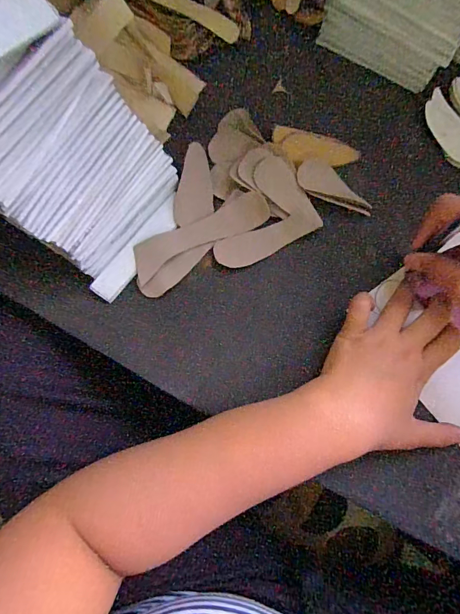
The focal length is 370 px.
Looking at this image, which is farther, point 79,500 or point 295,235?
point 295,235

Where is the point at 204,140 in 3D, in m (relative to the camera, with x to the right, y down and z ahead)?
(-0.021, -0.144, 0.325)

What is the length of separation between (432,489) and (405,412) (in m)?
0.092

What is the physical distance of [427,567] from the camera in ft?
0.930

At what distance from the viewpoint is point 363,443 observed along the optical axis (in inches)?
9.99

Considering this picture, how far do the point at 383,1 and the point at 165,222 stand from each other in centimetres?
24.6

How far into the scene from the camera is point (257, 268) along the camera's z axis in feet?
1.029

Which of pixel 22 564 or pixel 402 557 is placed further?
pixel 402 557

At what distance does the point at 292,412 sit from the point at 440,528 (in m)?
0.159

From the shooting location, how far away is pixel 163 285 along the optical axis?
30.4 centimetres

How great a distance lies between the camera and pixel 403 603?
0.919ft

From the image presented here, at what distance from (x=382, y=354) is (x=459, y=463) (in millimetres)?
125

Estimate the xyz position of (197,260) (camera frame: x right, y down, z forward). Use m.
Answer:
(-0.027, -0.039, 0.311)

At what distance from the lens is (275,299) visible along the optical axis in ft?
1.028

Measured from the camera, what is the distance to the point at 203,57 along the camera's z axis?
0.332m

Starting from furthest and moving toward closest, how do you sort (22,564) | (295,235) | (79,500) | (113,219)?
(295,235) > (113,219) > (79,500) > (22,564)

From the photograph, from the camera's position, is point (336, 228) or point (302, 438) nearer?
point (302, 438)

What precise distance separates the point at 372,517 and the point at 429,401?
11.1cm

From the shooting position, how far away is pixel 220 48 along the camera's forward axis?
33.6 cm

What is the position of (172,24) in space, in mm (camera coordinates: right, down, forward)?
(-49, -244, 327)

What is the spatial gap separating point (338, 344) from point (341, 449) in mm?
74

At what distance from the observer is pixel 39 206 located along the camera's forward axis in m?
0.241

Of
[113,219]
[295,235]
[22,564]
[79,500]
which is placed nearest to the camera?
[22,564]
